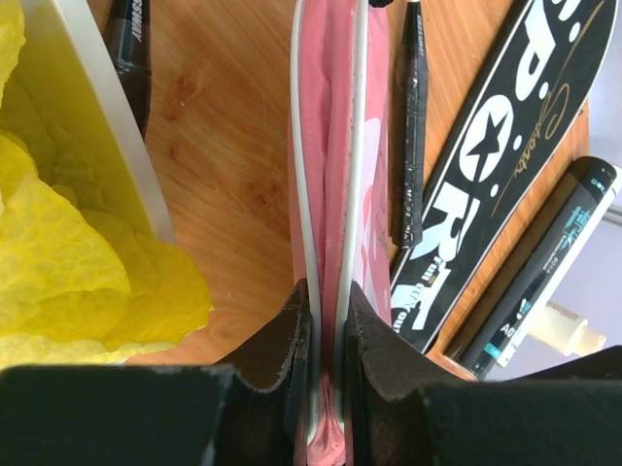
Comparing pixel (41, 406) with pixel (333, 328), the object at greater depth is pixel (333, 328).
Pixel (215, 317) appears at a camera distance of 30.9cm.
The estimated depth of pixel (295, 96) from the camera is 14.6cm.
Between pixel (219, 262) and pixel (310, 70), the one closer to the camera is pixel (310, 70).
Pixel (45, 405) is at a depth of 3.3cm.
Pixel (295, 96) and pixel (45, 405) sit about 12.9cm from each other.
